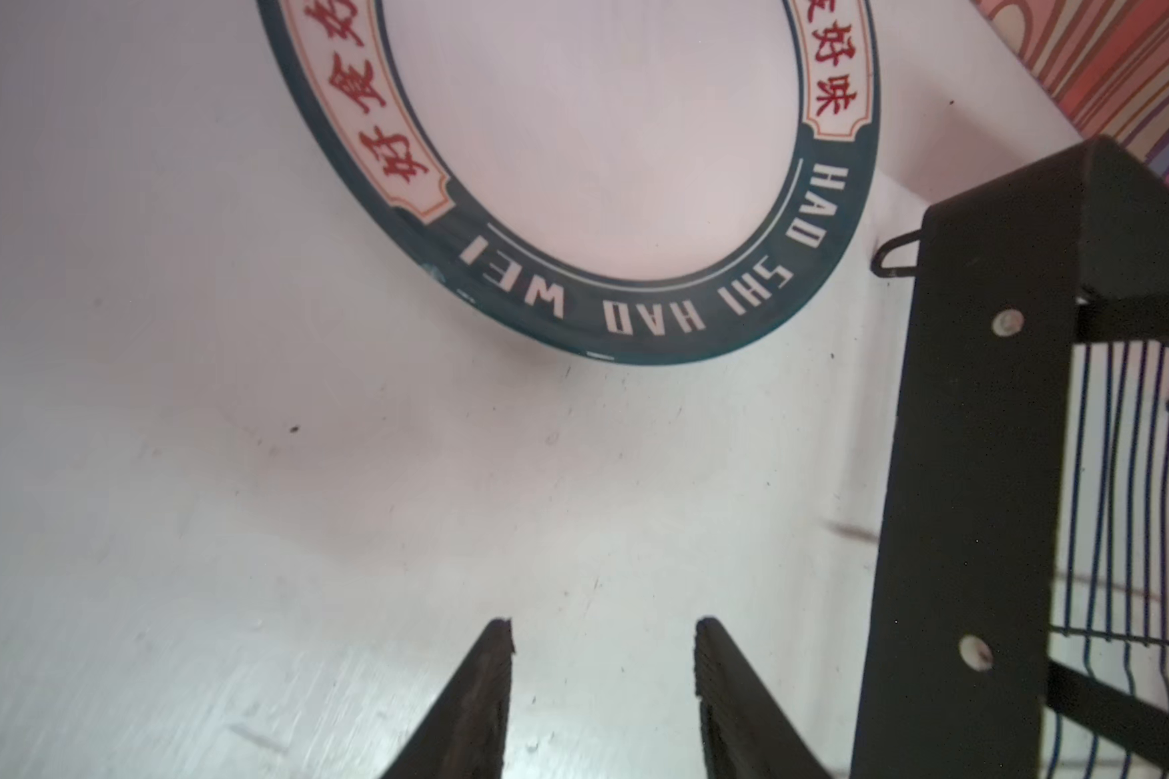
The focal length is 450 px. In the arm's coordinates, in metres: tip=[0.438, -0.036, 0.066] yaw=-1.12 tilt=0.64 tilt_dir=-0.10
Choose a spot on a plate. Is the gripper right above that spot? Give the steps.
Plate: pixel (575, 151)
Going straight down, the gripper lands at: (538, 574)
Offset right in the picture ≈ 0.011 m
Offset up in the picture ≈ 0.133 m
Picture right, in the arm's axes = (cos(yaw), sin(yaw)) = (cos(-1.12), sin(-1.12)) = (0.436, -0.900)
Picture up, in the arm's axes = (-sin(yaw), cos(yaw)) = (0.900, 0.436)
Move = offset right × picture right + offset up × picture up = 0.011 × (0.436, -0.900) + 0.133 × (0.900, 0.436) = (0.124, 0.048) m
New position = tip + move = (0.438, -0.036) + (0.124, 0.048) = (0.562, 0.012) m
Distance to move = √(0.124² + 0.048²) = 0.133 m
Lined up (within 0.02 m)? 0.133 ≥ 0.02, so no
